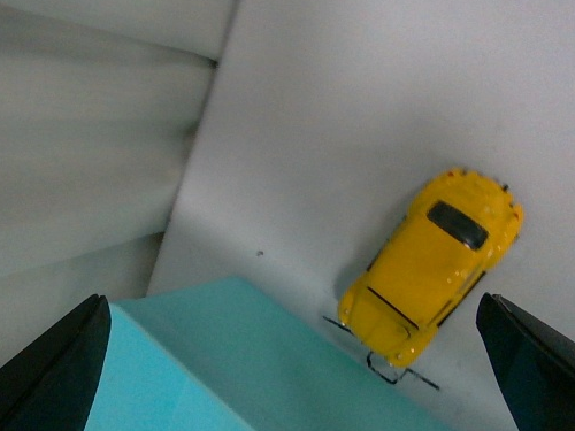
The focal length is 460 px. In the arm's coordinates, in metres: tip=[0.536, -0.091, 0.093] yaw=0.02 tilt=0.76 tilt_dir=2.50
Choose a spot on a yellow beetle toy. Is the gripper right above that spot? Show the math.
Yellow beetle toy: at (432, 261)
Spot straight below the gripper: (432, 233)
Offset right in the picture ≈ 0.002 m
Offset up in the picture ≈ -0.012 m
Picture right, in the arm's axes = (cos(yaw), sin(yaw)) = (cos(0.02), sin(0.02)) = (1.000, 0.020)
Picture up, in the arm's axes = (-sin(yaw), cos(yaw)) = (-0.020, 1.000)
Move = offset right · picture right + offset up · picture up = 0.002 · (1.000, 0.020) + (-0.012) · (-0.020, 1.000) = (0.002, -0.012) m
Goal = tip + move = (0.536, -0.091) + (0.002, -0.012) = (0.538, -0.103) m
Length of the move = √(0.002² + (-0.012)²) = 0.012 m
Lined up (within 0.02 m)? 0.012 < 0.02, so yes
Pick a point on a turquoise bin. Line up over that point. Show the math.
Turquoise bin: at (246, 390)
Spot straight below the gripper: (432, 233)
Offset right in the picture ≈ -0.059 m
Offset up in the picture ≈ -0.069 m
Picture right, in the arm's axes = (cos(yaw), sin(yaw)) = (cos(0.02), sin(0.02)) = (1.000, 0.020)
Picture up, in the arm's axes = (-sin(yaw), cos(yaw)) = (-0.020, 1.000)
Move = offset right · picture right + offset up · picture up = -0.059 · (1.000, 0.020) + (-0.069) · (-0.020, 1.000) = (-0.058, -0.070) m
Goal = tip + move = (0.536, -0.091) + (-0.058, -0.070) = (0.478, -0.161) m
Length of the move = √((-0.058)² + (-0.070)²) = 0.091 m
Lined up to begin with (within 0.02 m)? 0.091 ≥ 0.02, so no
